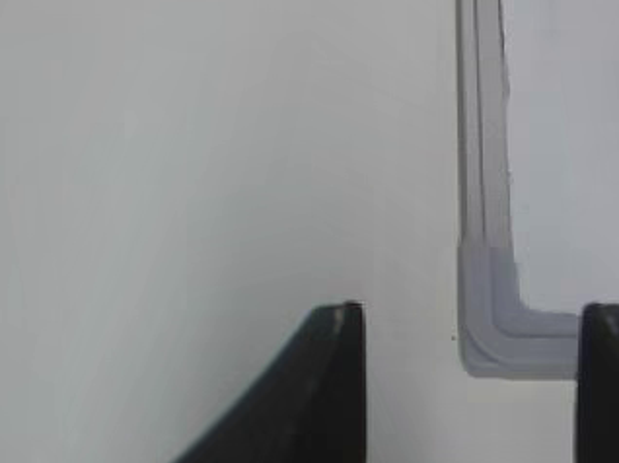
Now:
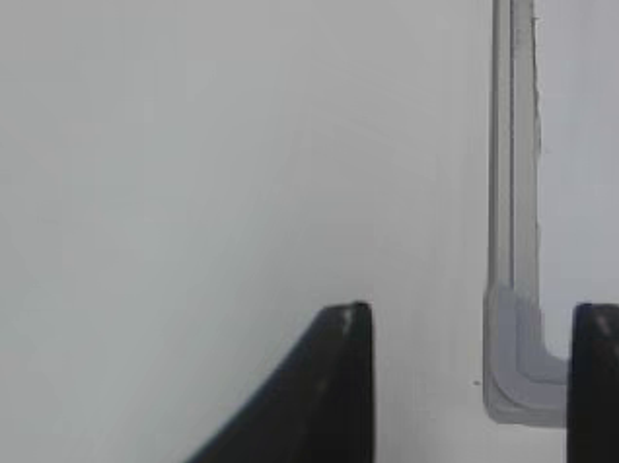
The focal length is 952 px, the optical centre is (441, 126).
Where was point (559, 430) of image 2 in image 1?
[537, 383]
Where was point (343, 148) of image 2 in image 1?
[303, 101]
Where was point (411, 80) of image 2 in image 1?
[371, 25]
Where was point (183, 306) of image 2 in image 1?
[145, 276]
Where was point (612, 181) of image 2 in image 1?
[583, 125]
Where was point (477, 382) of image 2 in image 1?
[453, 339]
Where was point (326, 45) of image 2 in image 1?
out of view
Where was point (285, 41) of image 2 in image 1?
out of view
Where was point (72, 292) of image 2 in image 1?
[27, 267]
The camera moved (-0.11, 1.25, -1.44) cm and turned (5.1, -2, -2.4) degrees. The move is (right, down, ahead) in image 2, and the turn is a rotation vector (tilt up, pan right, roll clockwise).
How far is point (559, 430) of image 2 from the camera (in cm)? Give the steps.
In image 1: (537, 383)
Lens distortion: small
Corrected for the turn = (537, 383) rotated by (-5.1, 2, 2.4) degrees = (561, 482)
Disparity in y = 482 - 430 = 52 px
Pixels from centre = 482 - 126 = 356 px
Depth = (focal length * move down - pixels from centre * move ahead) / disparity = (952 * 1.25 - 356 * (-1.44)) / 52 = (1190 - (-512.64)) / 52 = 1702.64 / 52 = 32.7 cm
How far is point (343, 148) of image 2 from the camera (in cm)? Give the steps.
In image 1: (303, 101)
Lens distortion: small
Corrected for the turn = (303, 101) rotated by (-5.1, 2, 2.4) degrees = (336, 181)
Disparity in y = 181 - 148 = 33 px
Pixels from centre = 181 - 126 = 55 px
Depth = (focal length * move down - pixels from centre * move ahead) / disparity = (952 * 1.25 - 55 * (-1.44)) / 33 = (1190 - (-79.2)) / 33 = 1269.2 / 33 = 38.5 cm
